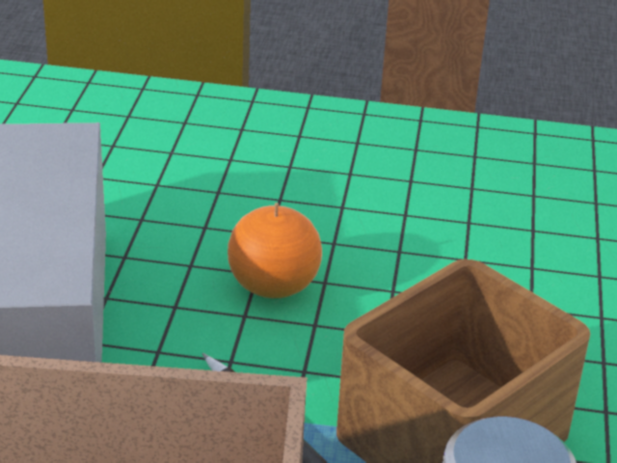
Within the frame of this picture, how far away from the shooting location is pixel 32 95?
1.178m

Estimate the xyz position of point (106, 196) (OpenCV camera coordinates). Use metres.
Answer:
(-0.159, -0.028, 1.054)

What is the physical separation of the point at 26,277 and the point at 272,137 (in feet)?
1.245

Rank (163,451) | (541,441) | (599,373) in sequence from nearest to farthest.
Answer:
(541,441), (163,451), (599,373)

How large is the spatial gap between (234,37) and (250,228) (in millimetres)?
933

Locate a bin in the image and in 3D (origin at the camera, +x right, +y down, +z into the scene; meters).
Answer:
(461, 358), at (0.103, 0.085, 0.901)

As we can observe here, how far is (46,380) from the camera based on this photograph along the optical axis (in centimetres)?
70.8

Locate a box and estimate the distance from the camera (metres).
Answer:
[30,245], 0.828 metres

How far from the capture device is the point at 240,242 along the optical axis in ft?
3.044

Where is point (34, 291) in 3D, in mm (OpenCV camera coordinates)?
(-162, 36, 791)

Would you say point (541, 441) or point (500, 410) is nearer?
point (541, 441)

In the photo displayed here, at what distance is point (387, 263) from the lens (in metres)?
0.997

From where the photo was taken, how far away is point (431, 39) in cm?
207.9

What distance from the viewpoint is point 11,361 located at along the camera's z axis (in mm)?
706

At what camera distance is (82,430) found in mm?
727

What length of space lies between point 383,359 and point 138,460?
152 mm

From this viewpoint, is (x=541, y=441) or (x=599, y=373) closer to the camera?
(x=541, y=441)

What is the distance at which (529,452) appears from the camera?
2.187 feet

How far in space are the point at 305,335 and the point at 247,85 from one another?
1024mm
